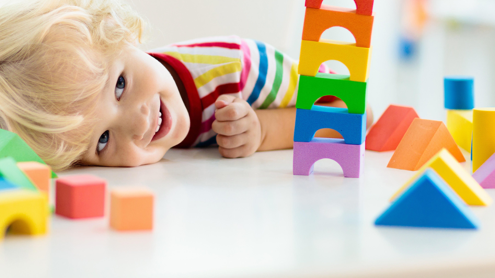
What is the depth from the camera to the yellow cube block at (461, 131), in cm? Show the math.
Opposite edges: (469, 109), (468, 152)
True span parallel to the image plane ≈ 3.3 cm
Apparent span = sqrt((469 - 468)^2 + (152 - 109)^2) = 43 px
Focal length ≈ 1970 px
Distance = focal length * true span / apparent span = 1970 * 3.3 / 43 = 151.2 cm
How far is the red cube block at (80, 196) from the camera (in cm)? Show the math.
Opposite edges: (55, 196), (105, 196)
True span parallel to the image plane ≈ 3.3 cm
Apparent span = 105 - 55 = 50 px
Distance = focal length * true span / apparent span = 1970 * 3.3 / 50 = 130.0 cm
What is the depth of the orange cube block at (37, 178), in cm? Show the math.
Opposite edges: (18, 162), (48, 196)
True span parallel to the image plane ≈ 3.1 cm
Apparent span = sqrt((48 - 18)^2 + (196 - 162)^2) = 45 px
Distance = focal length * true span / apparent span = 1970 * 3.1 / 45 = 135.7 cm
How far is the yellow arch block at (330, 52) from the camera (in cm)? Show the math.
Opposite edges: (300, 55), (370, 63)
True span parallel to the image plane ≈ 5.0 cm
Apparent span = sqrt((370 - 300)^2 + (63 - 55)^2) = 70 px
Distance = focal length * true span / apparent span = 1970 * 5.0 / 70 = 140.7 cm
